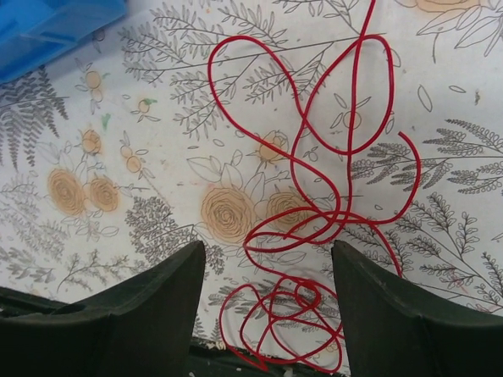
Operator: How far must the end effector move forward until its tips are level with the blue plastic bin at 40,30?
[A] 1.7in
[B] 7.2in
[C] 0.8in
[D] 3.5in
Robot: D
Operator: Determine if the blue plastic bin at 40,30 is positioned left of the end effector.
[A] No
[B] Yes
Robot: B
